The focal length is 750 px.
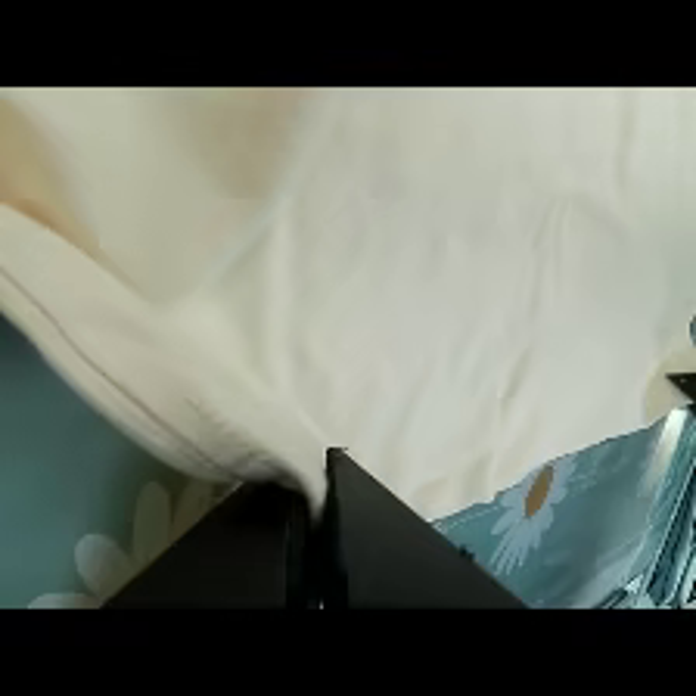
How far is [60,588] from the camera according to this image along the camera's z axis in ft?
0.69

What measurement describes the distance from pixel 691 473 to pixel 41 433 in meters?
0.84

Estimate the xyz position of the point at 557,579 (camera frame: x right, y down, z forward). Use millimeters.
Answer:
(189, 178, 604)

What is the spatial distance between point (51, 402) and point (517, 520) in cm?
36.3

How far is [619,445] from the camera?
61.0 cm

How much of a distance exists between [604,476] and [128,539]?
1.584 feet

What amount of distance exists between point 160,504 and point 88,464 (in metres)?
0.03

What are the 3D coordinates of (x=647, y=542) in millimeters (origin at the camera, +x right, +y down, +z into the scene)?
(355, 200, 818)

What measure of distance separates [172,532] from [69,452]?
0.05 metres

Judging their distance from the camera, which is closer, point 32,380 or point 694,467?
point 32,380

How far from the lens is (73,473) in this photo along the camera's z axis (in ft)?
0.65

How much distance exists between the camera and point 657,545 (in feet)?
2.84

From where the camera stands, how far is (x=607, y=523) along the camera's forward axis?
66.7 cm

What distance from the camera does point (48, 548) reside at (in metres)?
0.20

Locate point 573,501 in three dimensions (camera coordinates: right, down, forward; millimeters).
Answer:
(188, 107, 565)

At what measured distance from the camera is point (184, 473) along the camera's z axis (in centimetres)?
23.0

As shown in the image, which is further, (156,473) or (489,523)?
(489,523)

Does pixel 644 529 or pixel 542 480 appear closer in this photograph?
pixel 542 480

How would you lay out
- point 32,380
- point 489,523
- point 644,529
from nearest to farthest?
point 32,380 → point 489,523 → point 644,529

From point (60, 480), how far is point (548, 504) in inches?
15.80

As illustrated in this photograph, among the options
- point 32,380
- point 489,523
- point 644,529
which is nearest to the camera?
point 32,380

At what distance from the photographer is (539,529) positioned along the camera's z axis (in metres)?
0.52

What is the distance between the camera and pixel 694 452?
0.83 m
